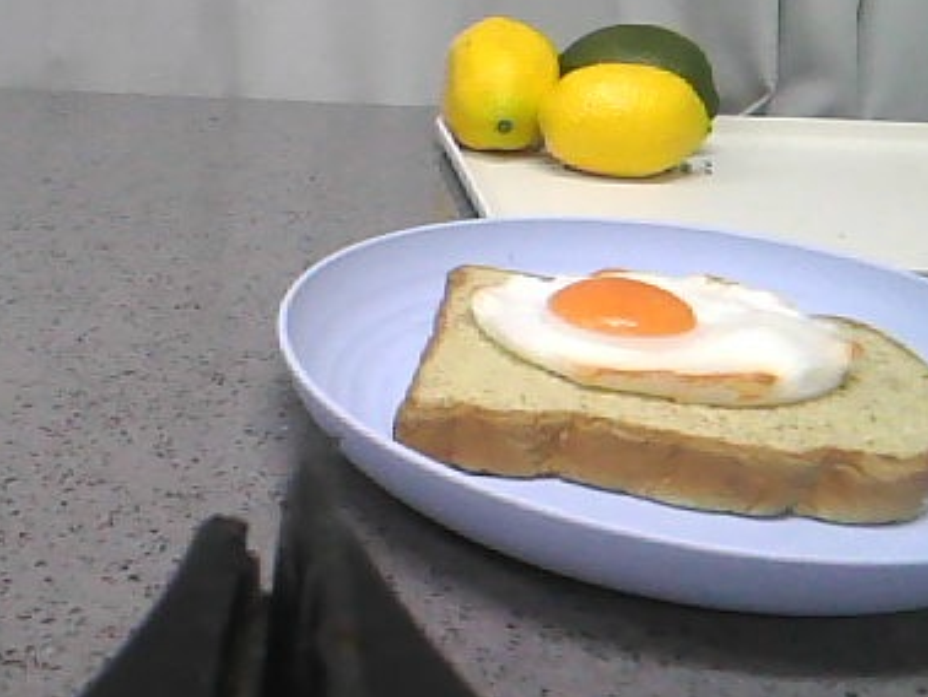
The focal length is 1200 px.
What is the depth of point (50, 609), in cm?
26.0
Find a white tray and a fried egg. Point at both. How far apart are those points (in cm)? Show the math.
White tray: pixel (877, 195), depth ≈ 60.0 cm
Fried egg: pixel (676, 349), depth ≈ 31.9 cm
Difference across the image ≈ 20.2 cm
Depth difference = 60.0 - 31.9 = 28.1 cm
Straight-line distance = √(difference across the image² + depth difference²) = √(20.2² + 28.1²) = 34.6 cm
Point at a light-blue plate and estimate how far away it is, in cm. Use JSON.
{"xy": [362, 352], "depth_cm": 36.8}
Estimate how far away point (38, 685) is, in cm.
23.8
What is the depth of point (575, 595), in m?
0.273
